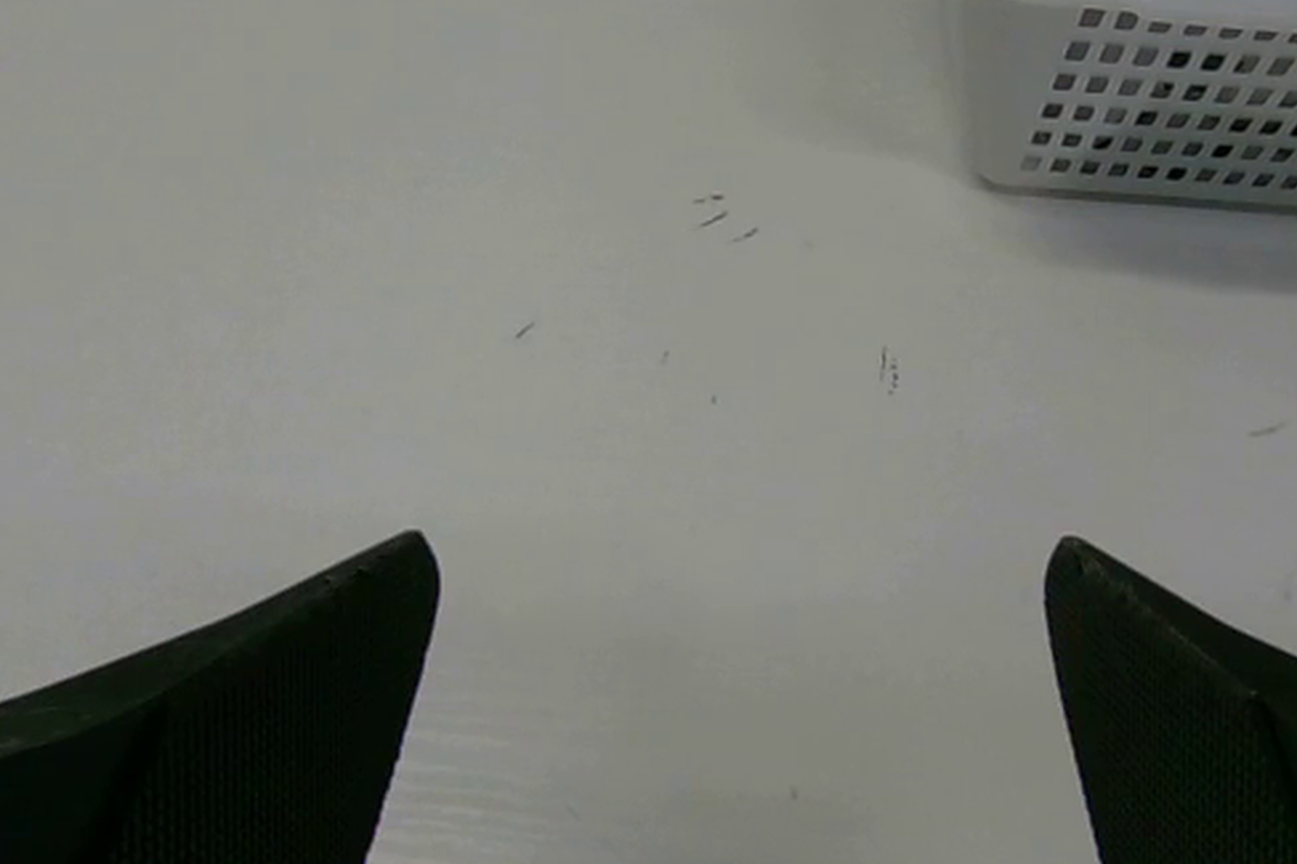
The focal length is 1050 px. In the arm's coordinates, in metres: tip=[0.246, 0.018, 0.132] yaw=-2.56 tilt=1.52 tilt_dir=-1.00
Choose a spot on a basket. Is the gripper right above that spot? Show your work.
Basket: pixel (1106, 81)
Going straight down, the gripper lands at: (743, 817)
Error right in the picture ≈ 0.108 m
Error up in the picture ≈ 0.204 m
Picture right, in the arm's axes = (cos(yaw), sin(yaw)) = (cos(-2.56), sin(-2.56)) = (-0.836, -0.549)
Picture up, in the arm's axes = (-sin(yaw), cos(yaw)) = (0.549, -0.836)
Move = error right * picture right + error up * picture up = 0.108 * (-0.836, -0.549) + 0.204 * (0.549, -0.836) = (0.022, -0.230) m
Target = tip + move = (0.246, 0.018) + (0.022, -0.230) = (0.268, -0.212) m
Distance to move = sqrt(0.022^2 + (-0.230)^2) = 0.231 m
Lined up (within 0.02 m)? 0.231 >= 0.02, so no
